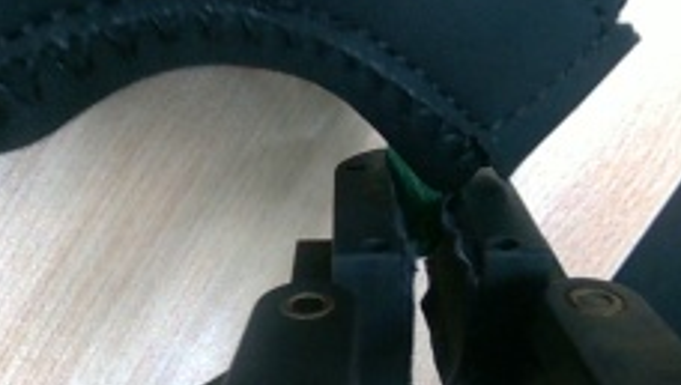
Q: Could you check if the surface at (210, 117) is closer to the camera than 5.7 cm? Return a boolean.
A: false
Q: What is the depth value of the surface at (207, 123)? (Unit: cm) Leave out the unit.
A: 10.9
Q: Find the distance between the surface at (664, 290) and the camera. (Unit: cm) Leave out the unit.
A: 21.2
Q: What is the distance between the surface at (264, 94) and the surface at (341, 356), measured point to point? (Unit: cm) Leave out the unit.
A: 5.6
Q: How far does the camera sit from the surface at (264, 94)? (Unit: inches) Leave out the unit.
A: 4.3
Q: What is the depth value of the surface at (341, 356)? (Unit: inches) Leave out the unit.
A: 2.6
